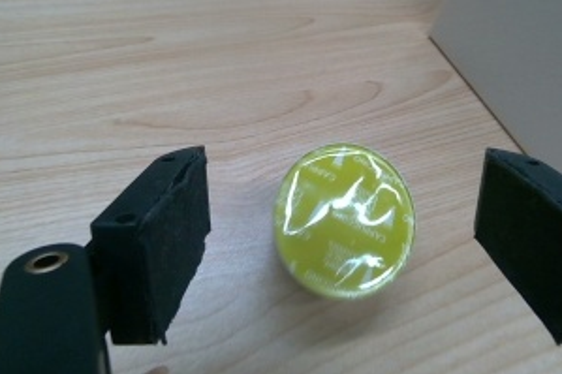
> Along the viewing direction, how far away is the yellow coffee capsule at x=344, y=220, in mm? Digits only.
136
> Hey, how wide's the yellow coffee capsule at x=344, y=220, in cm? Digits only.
4.7
